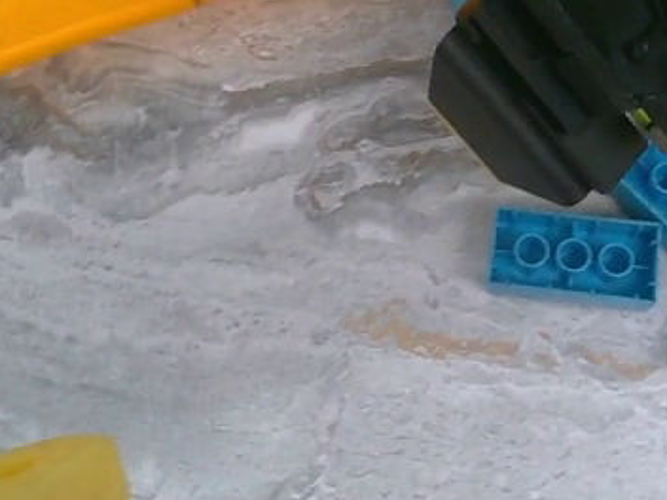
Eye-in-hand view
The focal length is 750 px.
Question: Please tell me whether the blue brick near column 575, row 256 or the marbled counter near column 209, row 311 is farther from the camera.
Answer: The marbled counter

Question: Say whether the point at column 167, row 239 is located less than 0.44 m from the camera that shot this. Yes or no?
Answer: Yes

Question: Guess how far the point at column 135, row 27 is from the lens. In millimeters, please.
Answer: 337 mm

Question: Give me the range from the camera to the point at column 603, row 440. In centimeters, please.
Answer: 27.6 cm

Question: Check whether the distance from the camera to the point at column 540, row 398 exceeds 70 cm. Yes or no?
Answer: No

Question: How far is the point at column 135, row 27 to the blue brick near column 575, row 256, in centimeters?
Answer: 21.4 cm

